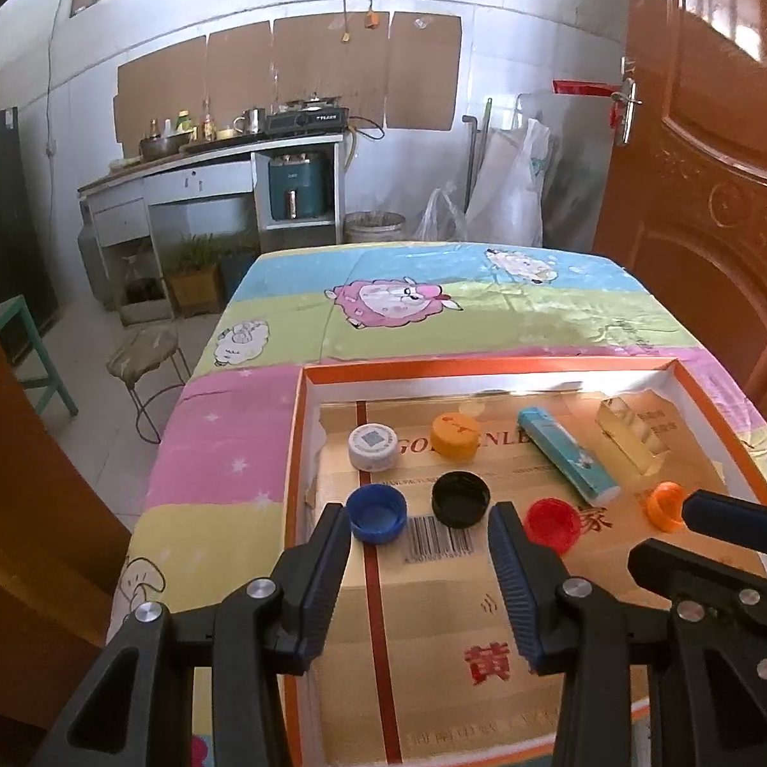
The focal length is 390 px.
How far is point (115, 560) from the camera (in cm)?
16.1
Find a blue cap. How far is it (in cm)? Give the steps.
Location: (378, 511)
Opposite edges: (370, 484), (385, 543)
Size in pixels = √((385 - 370)² + (543 - 484)²) = 61 px
True size ≈ 3.0 cm
Distance from the camera = focal length × true size / size in pixels = 390 × 3.0 / 61 = 19.2 cm
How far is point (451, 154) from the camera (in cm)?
161.9
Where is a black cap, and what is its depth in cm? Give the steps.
Location: (459, 493)
Opposite edges: (461, 470), (461, 528)
Size in pixels = 528 - 470 = 58 px
True size ≈ 3.1 cm
Distance from the camera = focal length × true size / size in pixels = 390 × 3.1 / 58 = 20.8 cm
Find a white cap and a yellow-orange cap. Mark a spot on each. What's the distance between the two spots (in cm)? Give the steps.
White cap: pixel (374, 450), depth ≈ 22.0 cm
Yellow-orange cap: pixel (456, 433), depth ≈ 23.4 cm
Offset in the image plane ≈ 4.8 cm
Depth offset = 23.4 - 22.0 = 1.4 cm
Total distance = √(offset in the image plane² + depth offset²) = √(4.8² + 1.4²) = 5.0 cm
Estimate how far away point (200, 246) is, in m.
1.51
